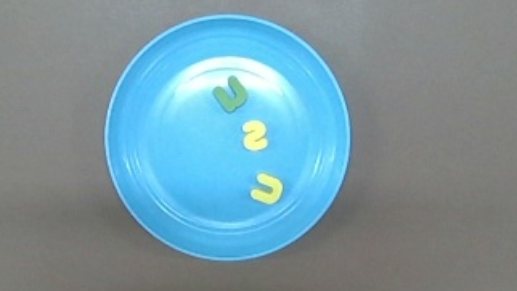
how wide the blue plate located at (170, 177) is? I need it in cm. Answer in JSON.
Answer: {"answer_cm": 19.8}
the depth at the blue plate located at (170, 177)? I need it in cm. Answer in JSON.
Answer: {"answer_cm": 52.3}
